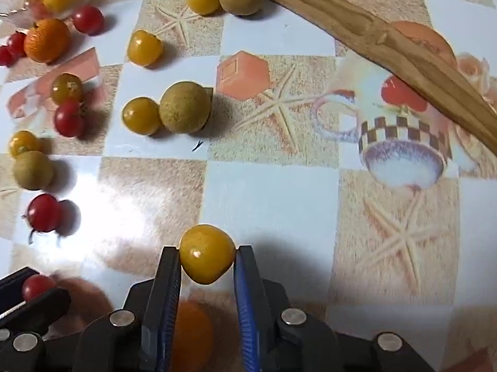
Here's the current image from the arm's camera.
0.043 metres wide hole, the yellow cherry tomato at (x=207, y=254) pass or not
Yes.
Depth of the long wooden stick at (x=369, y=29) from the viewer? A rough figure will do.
The camera is 15 centimetres from the long wooden stick at (x=369, y=29).
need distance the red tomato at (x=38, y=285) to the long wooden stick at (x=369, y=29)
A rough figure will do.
Straight line: 23 centimetres.
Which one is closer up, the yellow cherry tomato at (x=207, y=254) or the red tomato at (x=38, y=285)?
The yellow cherry tomato, I think.
